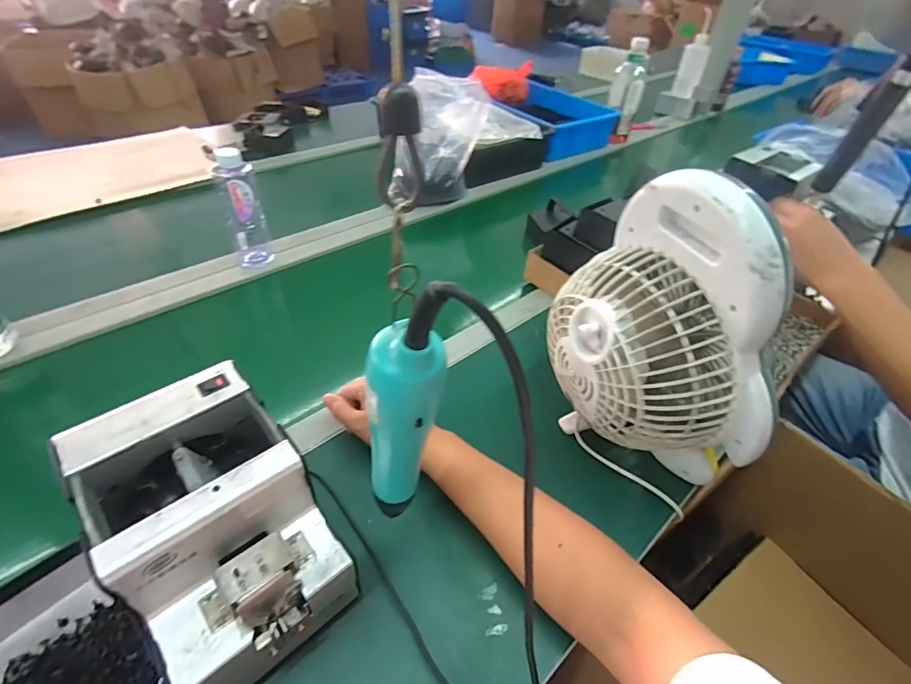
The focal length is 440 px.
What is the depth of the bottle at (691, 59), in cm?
142.4
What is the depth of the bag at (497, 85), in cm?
127.8
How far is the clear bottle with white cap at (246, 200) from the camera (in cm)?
67.2
